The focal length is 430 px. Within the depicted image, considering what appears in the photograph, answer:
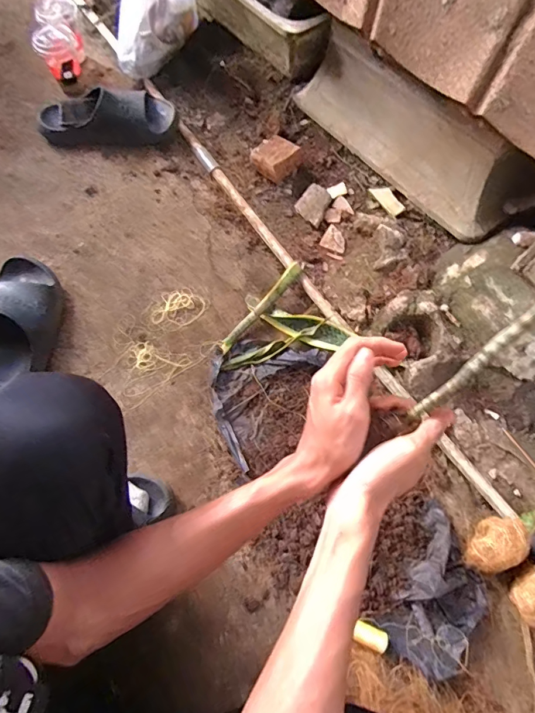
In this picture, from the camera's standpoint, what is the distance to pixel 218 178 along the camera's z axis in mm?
970

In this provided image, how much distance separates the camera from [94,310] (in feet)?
2.764

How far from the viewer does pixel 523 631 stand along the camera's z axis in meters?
0.656

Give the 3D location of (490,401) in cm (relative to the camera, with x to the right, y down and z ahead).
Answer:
(39.4, 8.0, 76.1)

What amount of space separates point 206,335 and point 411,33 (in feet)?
1.850

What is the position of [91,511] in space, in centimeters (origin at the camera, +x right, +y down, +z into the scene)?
(-14.8, 13.0, 36.1)

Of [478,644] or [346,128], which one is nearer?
[478,644]

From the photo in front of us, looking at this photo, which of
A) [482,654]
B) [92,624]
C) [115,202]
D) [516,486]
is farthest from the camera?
[115,202]

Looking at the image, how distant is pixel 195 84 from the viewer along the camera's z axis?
108.0cm

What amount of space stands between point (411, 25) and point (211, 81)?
2.118 ft

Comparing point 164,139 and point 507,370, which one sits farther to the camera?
point 164,139

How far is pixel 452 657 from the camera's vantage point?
0.621 metres

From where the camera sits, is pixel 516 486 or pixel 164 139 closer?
pixel 516 486

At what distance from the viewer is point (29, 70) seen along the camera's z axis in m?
1.128

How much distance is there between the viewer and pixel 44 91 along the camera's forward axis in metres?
1.142

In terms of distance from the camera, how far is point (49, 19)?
3.421 feet

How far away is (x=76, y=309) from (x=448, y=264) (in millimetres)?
717

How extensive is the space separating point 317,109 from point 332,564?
39.39 inches

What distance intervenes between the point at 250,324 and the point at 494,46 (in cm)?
53.2

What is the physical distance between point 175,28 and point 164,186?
0.392 metres

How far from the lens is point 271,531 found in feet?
2.259

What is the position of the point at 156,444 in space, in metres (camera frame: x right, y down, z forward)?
(-0.191, 0.152, 0.744)

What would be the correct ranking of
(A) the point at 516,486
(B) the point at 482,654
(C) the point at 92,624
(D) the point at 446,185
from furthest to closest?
(D) the point at 446,185 > (A) the point at 516,486 > (B) the point at 482,654 > (C) the point at 92,624
